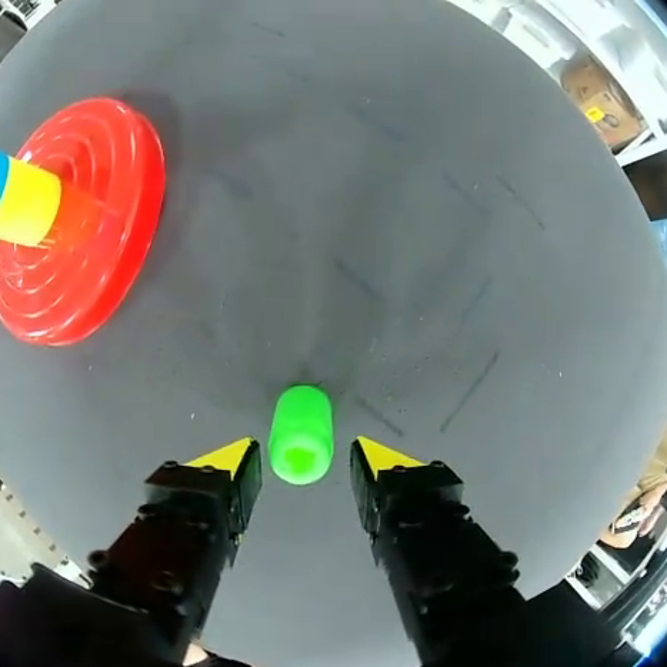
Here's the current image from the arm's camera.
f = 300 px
The camera sees the green cylinder at [300, 443] at a depth of 0.103 m.
The span of the green cylinder at [300, 443] from edge to edge is 0.023 m.
